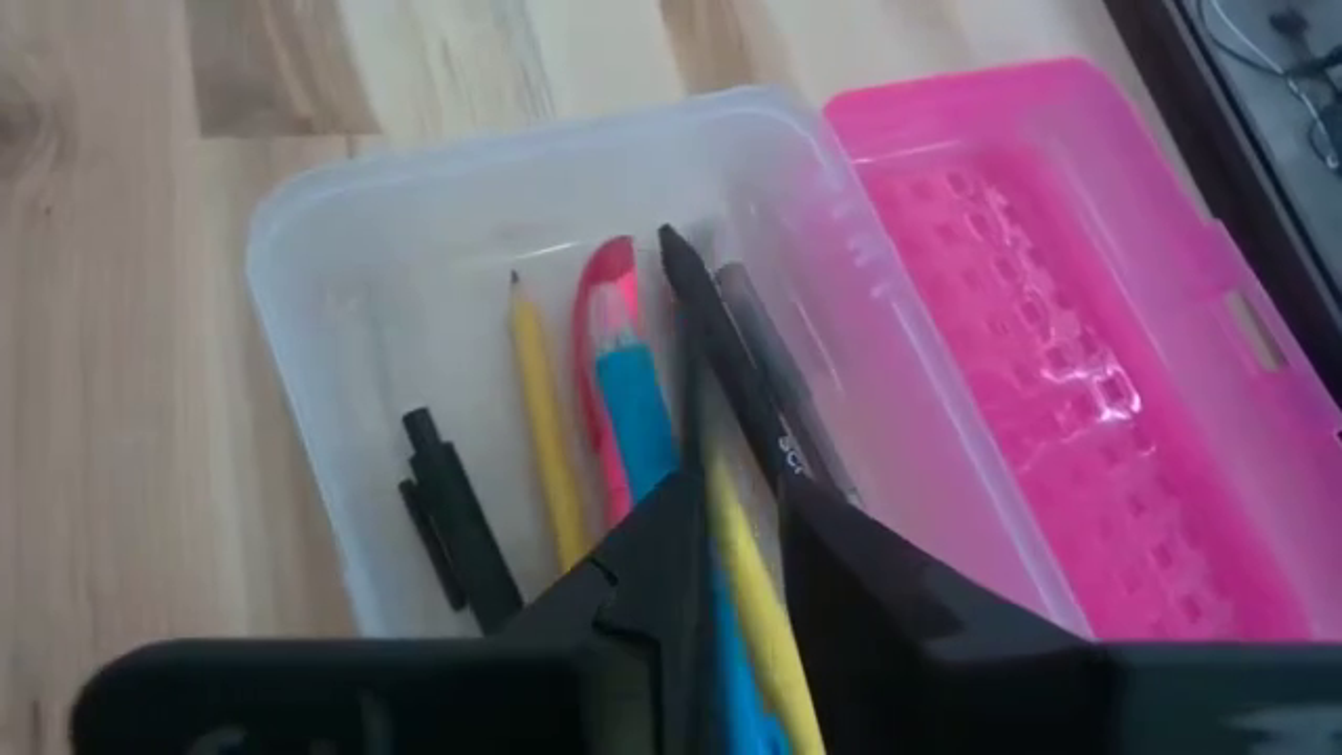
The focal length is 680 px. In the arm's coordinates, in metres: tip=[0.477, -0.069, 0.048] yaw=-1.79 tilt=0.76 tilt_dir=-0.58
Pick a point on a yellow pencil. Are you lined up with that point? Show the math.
Yellow pencil: pixel (739, 567)
Going straight down, the gripper lands at: (639, 540)
Error right in the picture ≈ 0.019 m
Error up in the picture ≈ -0.006 m
Picture right, in the arm's axes = (cos(yaw), sin(yaw)) = (cos(-1.79), sin(-1.79)) = (-0.217, -0.976)
Picture up, in the arm's axes = (-sin(yaw), cos(yaw)) = (0.976, -0.217)
Move = error right × picture right + error up × picture up = 0.019 × (-0.217, -0.976) + (-0.006) × (0.976, -0.217) = (-0.010, -0.017) m
New position = tip + move = (0.477, -0.069) + (-0.010, -0.017) = (0.467, -0.086) m
Distance to move = √((-0.010)² + (-0.017)²) = 0.01972 m
Lined up (within 0.02 m)? 0.01972 < 0.02, so yes
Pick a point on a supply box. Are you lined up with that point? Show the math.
Supply box: pixel (338, 252)
Going straight down, the gripper lands at: (639, 540)
Error right in the picture ≈ -0.072 m
Error up in the picture ≈ 0.055 m
Picture right, in the arm's axes = (cos(yaw), sin(yaw)) = (cos(-1.79), sin(-1.79)) = (-0.217, -0.976)
Picture up, in the arm's axes = (-sin(yaw), cos(yaw)) = (0.976, -0.217)
Move = error right × picture right + error up × picture up = -0.072 × (-0.217, -0.976) + 0.055 × (0.976, -0.217) = (0.069, 0.058) m
New position = tip + move = (0.477, -0.069) + (0.069, 0.058) = (0.546, -0.011) m
Distance to move = √(0.069² + 0.058²) = 0.090 m
Lined up (within 0.02 m)? 0.090 ≥ 0.02, so no
